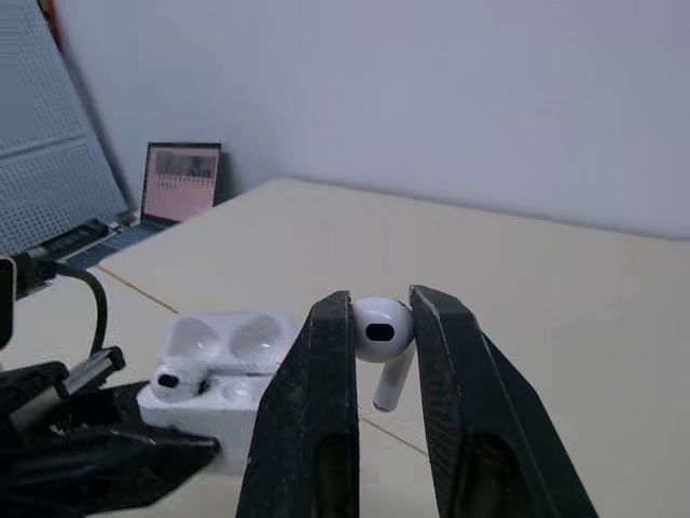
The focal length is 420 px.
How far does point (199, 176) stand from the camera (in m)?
0.980

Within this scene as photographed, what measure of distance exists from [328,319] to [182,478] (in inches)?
3.78

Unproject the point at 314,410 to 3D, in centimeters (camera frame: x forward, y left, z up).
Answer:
(6.2, 0.5, -2.2)

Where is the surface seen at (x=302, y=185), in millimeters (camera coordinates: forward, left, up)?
(824, 87, 147)

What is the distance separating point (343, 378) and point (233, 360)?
3.28 inches

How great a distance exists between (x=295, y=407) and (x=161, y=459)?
96 mm

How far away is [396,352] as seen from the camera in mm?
94

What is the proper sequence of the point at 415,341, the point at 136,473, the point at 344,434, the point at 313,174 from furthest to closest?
the point at 313,174
the point at 136,473
the point at 415,341
the point at 344,434

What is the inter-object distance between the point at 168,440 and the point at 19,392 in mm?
65

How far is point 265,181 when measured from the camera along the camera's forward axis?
36.96 inches

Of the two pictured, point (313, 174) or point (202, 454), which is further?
point (313, 174)

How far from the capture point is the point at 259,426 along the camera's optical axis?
0.061 meters

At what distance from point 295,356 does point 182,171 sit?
1.037 m

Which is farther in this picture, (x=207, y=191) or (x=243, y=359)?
(x=207, y=191)

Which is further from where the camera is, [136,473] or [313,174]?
[313,174]

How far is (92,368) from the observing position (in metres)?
0.183

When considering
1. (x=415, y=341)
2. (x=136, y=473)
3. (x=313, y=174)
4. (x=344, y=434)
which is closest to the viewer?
(x=344, y=434)

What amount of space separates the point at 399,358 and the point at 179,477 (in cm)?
8.7

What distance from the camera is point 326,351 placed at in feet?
0.233

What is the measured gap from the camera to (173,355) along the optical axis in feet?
0.452

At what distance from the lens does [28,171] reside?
41.75 inches

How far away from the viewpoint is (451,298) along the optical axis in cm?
8.8

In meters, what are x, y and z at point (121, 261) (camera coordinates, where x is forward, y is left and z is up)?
(0.631, 0.343, -0.003)
